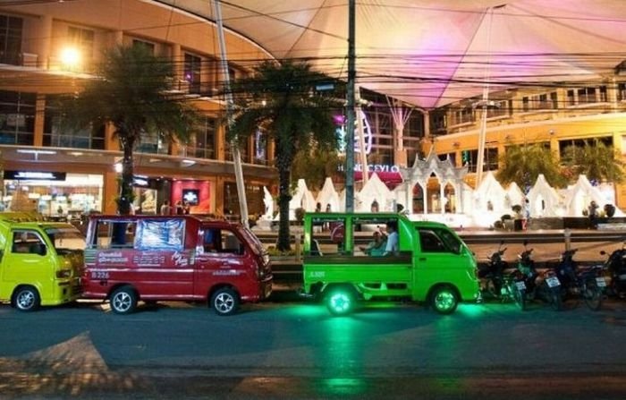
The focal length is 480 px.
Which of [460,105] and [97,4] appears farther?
[460,105]

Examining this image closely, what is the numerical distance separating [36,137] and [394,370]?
3355 cm

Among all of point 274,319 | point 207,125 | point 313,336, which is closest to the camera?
point 313,336

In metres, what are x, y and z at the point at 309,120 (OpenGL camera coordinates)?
(-0.11, 2.84, -17.08)

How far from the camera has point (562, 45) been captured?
44.7 meters

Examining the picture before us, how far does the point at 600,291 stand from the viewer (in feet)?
34.4

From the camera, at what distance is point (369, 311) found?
10.5 m

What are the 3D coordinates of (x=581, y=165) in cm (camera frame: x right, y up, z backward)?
(2534, 329, -4512)

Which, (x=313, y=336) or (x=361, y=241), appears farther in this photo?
(x=361, y=241)

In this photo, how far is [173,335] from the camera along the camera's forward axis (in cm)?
844

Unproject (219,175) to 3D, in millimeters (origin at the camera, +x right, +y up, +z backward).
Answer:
(-8171, 2111, -41844)

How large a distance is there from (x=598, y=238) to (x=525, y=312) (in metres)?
17.1

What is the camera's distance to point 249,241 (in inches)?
415

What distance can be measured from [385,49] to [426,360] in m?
42.2

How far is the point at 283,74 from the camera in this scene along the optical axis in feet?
58.1

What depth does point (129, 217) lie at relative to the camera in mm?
10500

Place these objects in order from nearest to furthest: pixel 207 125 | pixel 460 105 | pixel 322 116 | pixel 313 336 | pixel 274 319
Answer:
pixel 313 336 < pixel 274 319 < pixel 322 116 < pixel 207 125 < pixel 460 105

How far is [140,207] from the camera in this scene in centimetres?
3934

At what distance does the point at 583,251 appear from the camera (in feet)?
63.6

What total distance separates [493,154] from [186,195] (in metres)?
38.9

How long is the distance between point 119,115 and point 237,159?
526 centimetres

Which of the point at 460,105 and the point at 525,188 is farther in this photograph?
the point at 460,105

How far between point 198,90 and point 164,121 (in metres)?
21.9
